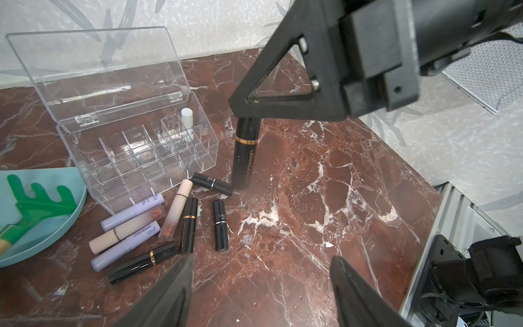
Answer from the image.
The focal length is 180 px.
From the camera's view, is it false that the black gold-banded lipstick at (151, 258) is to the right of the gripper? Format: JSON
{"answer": "yes"}

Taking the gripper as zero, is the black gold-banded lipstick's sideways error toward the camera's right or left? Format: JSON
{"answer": "left"}

